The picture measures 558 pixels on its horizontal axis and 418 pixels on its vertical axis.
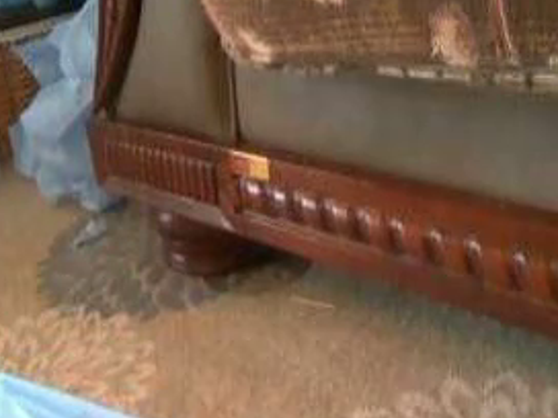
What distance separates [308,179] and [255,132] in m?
0.08

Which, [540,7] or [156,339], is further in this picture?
[156,339]

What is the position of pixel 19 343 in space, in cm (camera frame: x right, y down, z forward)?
(-32.5, 12.8, 84.2)

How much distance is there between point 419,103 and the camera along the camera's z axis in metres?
0.60

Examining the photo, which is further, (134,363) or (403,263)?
(134,363)

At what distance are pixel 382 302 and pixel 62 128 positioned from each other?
0.56m

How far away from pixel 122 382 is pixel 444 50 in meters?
0.46

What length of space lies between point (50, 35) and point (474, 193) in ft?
2.90

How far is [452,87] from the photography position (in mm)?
577

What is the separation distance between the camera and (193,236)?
2.968 ft

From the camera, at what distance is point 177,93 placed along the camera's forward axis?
0.79 m

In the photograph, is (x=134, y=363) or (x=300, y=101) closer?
(x=300, y=101)

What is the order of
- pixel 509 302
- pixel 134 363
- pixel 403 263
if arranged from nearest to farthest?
pixel 509 302 → pixel 403 263 → pixel 134 363

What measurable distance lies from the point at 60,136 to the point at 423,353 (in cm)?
63.5

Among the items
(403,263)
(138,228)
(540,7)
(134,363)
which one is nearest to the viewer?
(540,7)

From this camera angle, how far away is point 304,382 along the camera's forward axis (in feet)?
2.31

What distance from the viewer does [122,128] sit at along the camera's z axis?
0.87m

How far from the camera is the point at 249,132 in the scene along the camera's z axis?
0.75 m

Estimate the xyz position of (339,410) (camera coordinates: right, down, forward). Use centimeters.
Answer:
(6.1, 15.3, 66.0)

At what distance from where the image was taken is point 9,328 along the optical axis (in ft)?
2.87

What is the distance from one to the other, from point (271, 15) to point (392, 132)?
0.14 m

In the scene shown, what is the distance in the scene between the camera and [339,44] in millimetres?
539

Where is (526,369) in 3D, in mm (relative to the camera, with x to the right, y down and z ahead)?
(254, 124, 666)
